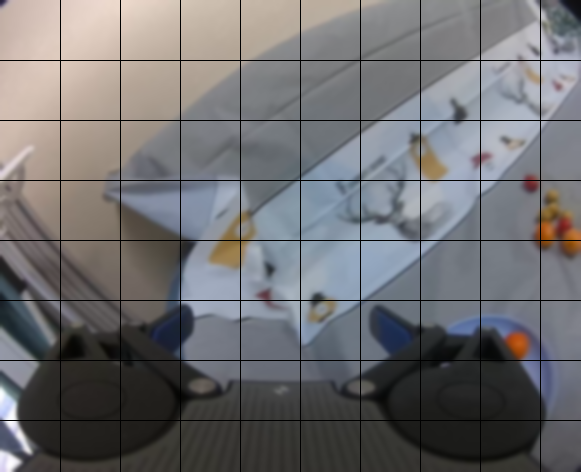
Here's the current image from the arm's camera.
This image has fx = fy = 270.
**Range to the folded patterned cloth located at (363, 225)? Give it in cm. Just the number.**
54.4

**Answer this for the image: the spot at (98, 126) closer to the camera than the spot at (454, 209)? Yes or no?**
No

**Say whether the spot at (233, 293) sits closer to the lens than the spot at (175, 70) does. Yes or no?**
Yes

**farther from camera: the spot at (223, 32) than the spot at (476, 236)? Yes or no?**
Yes

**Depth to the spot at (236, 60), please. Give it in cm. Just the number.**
53.2

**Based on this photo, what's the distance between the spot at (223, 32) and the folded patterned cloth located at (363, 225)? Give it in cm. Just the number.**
56.8

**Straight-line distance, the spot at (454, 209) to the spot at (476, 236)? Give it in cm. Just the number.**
8.9

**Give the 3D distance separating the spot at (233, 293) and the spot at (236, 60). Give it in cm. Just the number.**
52.9

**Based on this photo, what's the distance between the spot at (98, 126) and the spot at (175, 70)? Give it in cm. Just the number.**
24.8

